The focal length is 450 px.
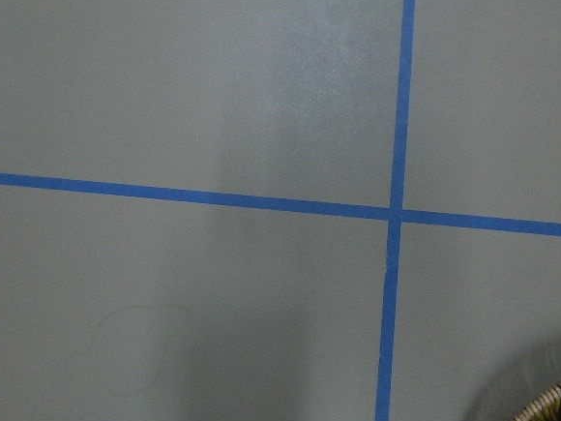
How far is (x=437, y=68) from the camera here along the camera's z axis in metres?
0.379

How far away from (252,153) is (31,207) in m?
0.195

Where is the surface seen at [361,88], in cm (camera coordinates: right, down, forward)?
(6.8, -10.3, 38.0)

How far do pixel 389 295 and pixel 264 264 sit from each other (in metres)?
0.100

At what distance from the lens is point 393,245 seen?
0.356 metres

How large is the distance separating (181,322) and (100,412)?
9.2 cm

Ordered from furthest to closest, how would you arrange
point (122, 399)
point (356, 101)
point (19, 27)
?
1. point (19, 27)
2. point (356, 101)
3. point (122, 399)

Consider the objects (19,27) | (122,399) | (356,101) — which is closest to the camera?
(122,399)

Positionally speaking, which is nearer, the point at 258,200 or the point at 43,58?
the point at 258,200

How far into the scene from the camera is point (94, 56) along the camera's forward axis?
39.8 cm

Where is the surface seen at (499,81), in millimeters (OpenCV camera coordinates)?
(182, -107, 374)

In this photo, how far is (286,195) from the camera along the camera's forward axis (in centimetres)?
36.7

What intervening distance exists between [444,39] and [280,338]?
28.5 centimetres

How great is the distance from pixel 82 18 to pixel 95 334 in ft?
0.927

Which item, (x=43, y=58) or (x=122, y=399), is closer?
(x=122, y=399)

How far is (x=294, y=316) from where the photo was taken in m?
0.349

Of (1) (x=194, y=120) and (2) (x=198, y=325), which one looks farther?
(1) (x=194, y=120)

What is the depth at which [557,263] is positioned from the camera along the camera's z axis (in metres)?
0.347

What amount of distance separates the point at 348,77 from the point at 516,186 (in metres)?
0.162

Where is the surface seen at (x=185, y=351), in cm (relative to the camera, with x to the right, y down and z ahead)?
(-7.5, 11.1, 34.9)

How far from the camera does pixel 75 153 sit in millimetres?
383

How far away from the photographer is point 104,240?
36.8 centimetres

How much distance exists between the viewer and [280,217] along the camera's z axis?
1.194 feet
